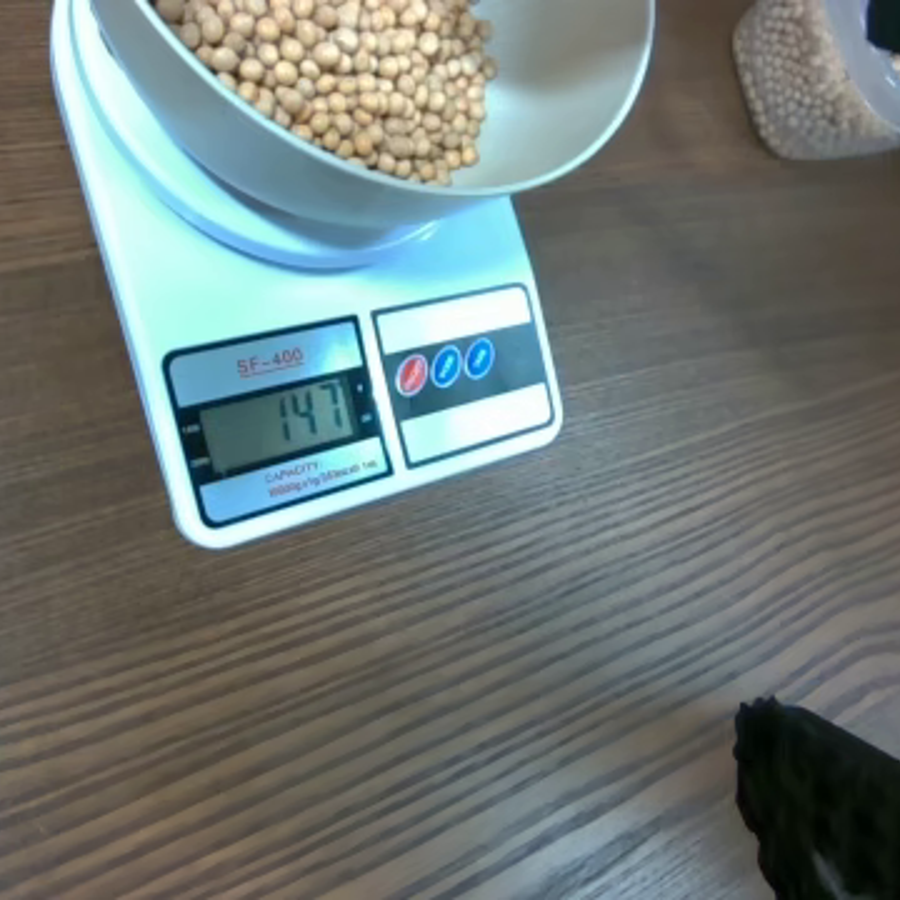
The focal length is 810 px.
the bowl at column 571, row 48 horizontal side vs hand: right
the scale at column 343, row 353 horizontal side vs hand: left
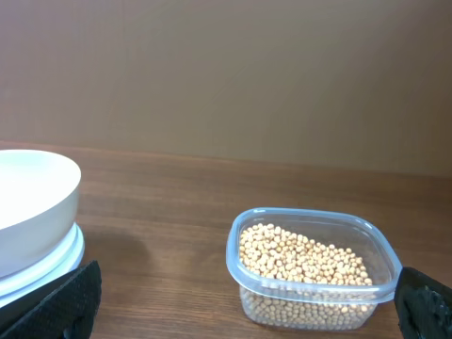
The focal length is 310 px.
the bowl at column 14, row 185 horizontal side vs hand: left
